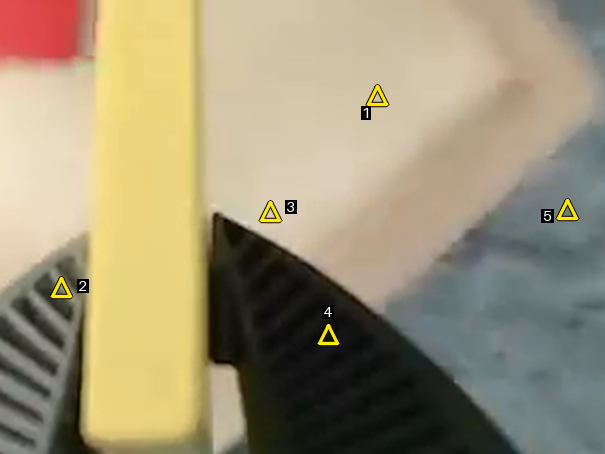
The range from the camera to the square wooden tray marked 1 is 16.1 centimetres.
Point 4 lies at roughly 10.4 centimetres from the camera.
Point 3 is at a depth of 16.3 centimetres.
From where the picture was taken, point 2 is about 10.7 centimetres away.
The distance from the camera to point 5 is 17.3 centimetres.
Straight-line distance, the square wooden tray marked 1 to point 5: 4.0 centimetres.
